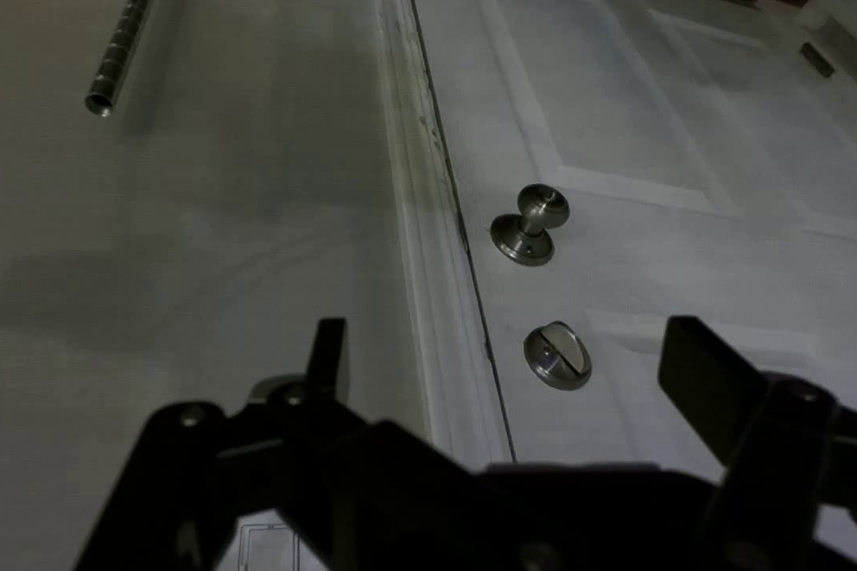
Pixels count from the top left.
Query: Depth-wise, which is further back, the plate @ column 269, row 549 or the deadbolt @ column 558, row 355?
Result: The deadbolt lies farther out.
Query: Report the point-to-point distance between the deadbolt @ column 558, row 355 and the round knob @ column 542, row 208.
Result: It comes to 6 inches.
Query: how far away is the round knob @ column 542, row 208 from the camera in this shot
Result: That's 22 inches.
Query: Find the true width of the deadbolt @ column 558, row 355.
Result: roughly 2 inches
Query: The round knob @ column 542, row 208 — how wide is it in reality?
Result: About 2 inches.
